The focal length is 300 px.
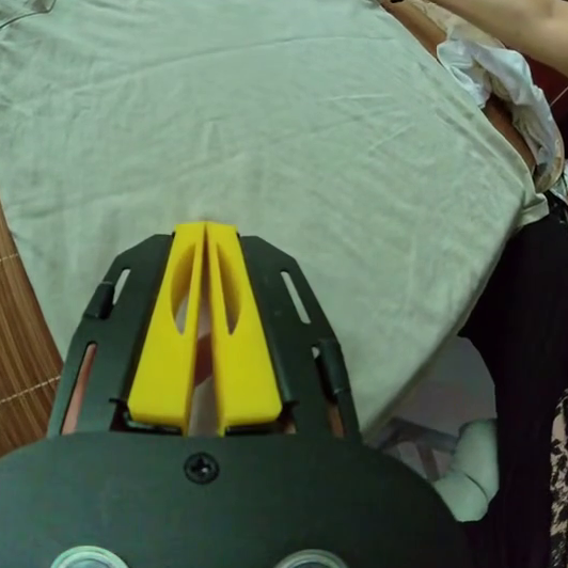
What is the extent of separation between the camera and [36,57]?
0.15m

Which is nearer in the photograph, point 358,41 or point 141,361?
point 141,361

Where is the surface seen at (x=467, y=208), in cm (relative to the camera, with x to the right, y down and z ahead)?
(21.7, -7.6, 31.8)

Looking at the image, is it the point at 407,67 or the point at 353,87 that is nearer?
the point at 353,87

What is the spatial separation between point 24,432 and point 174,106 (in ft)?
0.82

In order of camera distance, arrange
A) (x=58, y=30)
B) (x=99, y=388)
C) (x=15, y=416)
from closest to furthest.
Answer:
(x=99, y=388), (x=15, y=416), (x=58, y=30)

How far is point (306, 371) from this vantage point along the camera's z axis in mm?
78

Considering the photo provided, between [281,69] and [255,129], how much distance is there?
97 millimetres

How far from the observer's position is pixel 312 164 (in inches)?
9.35

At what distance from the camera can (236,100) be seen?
22.3 centimetres

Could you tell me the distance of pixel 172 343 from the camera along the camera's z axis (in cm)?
7.4

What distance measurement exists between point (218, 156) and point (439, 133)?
30.3 centimetres

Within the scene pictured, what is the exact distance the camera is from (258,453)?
0.180 feet

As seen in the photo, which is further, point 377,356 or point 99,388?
point 377,356

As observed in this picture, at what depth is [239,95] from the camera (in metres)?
0.23

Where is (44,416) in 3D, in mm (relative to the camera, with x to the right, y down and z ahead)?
(-120, 78, 119)

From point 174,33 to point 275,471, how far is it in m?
0.34

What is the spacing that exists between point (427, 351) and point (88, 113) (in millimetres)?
329

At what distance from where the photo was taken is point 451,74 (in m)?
0.43

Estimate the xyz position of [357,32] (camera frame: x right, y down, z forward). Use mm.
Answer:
(133, -352, 344)

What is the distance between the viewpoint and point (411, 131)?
314 millimetres

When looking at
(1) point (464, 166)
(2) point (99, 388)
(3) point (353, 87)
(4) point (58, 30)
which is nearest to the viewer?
(2) point (99, 388)

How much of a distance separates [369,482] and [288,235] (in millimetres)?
174
